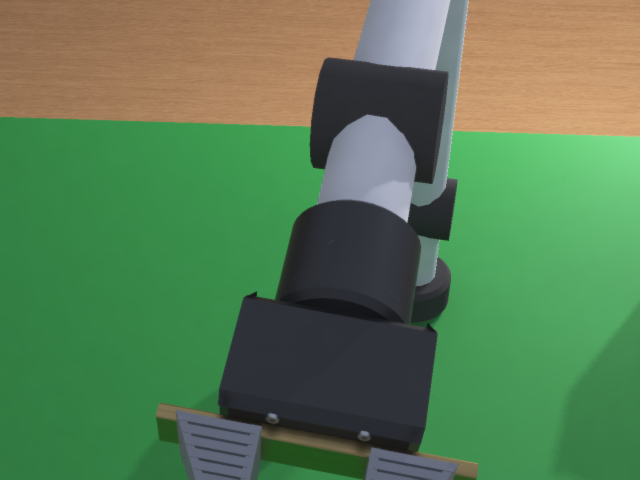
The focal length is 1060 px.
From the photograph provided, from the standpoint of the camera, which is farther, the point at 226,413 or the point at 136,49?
the point at 136,49

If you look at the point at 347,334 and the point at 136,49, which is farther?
the point at 136,49

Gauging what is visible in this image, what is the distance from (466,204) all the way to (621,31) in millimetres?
1844

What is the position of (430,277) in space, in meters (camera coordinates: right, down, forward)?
(0.098, 0.033, 0.938)

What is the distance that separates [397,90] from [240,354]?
15.0 cm

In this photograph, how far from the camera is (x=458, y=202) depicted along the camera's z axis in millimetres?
1082

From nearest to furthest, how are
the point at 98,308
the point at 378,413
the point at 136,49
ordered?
the point at 378,413 → the point at 98,308 → the point at 136,49

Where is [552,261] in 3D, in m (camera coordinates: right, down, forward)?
(0.224, 0.021, 1.017)

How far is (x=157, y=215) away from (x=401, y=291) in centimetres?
66.9

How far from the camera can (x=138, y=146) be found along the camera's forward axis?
1144 mm

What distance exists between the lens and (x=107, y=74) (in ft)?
8.343

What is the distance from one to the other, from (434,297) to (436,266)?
0.037 meters

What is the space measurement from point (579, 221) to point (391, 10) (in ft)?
1.964

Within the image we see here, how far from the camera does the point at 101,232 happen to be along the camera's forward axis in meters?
1.037

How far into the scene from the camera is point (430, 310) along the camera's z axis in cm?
94.2

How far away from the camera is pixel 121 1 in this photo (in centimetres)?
281.1

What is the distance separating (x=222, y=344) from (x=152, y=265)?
0.125m

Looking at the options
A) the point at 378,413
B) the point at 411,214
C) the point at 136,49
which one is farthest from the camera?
the point at 136,49

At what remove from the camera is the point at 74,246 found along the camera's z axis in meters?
1.021

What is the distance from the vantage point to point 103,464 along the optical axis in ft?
2.723

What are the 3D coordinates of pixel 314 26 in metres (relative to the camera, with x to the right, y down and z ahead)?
(-0.014, -0.552, 2.730)

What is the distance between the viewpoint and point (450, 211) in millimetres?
873
